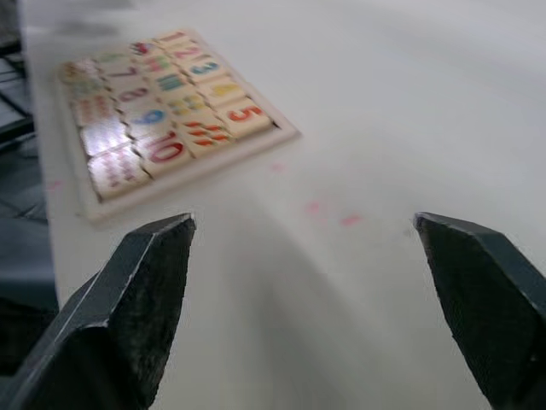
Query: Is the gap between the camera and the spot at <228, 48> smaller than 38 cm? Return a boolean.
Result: True
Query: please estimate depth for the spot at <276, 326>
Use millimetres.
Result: 129 mm
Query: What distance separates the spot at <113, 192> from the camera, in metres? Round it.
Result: 0.18 m
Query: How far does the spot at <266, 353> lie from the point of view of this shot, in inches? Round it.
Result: 5 in
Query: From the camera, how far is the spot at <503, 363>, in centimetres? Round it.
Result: 6 cm
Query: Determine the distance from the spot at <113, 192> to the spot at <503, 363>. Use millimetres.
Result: 181 mm
